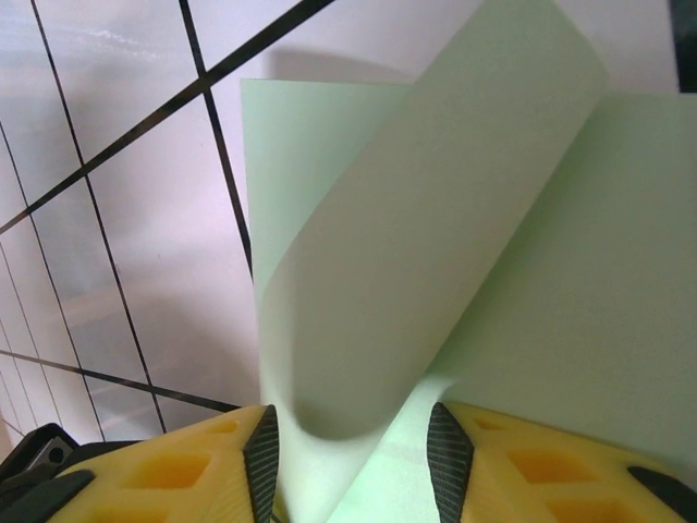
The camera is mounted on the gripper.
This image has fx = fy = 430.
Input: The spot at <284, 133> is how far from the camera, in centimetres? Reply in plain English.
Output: Along the camera's viewing axis, the spot at <284, 133> is 10.1 centimetres out.
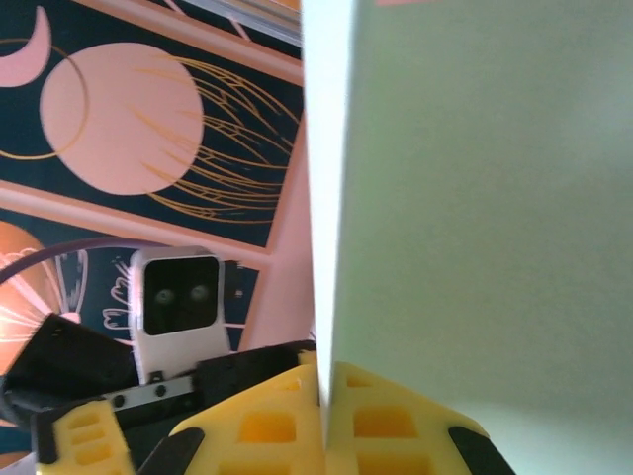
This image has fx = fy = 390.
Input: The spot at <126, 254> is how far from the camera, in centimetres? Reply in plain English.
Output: Along the camera's viewing axis, the spot at <126, 254> is 66.3 centimetres out.
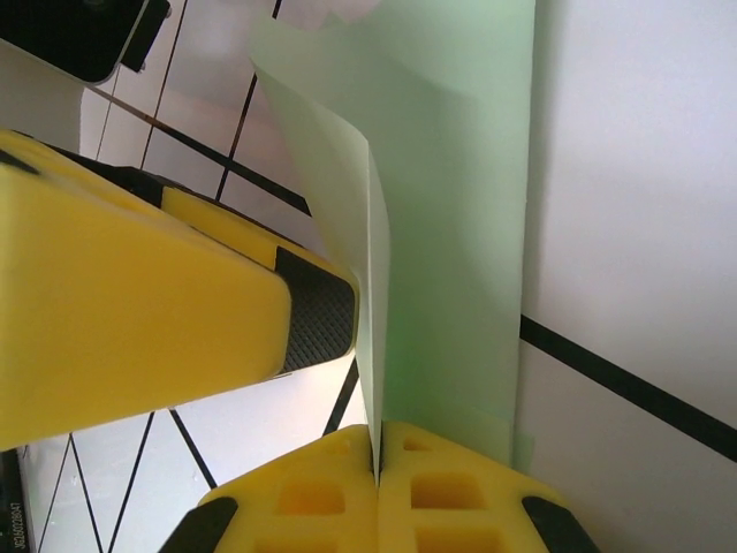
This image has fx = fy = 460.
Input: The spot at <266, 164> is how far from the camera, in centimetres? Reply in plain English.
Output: Along the camera's viewing axis, the spot at <266, 164> is 15.6 centimetres out.
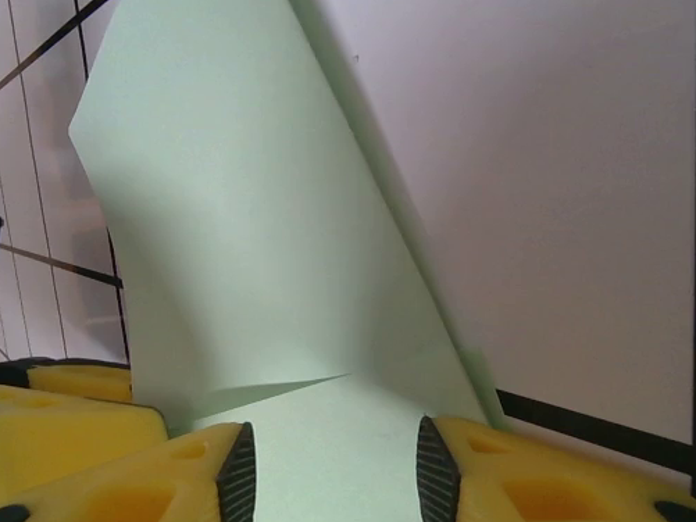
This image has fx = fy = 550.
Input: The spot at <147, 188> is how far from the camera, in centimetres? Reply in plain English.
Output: Along the camera's viewing axis, the spot at <147, 188> is 15.4 centimetres out.
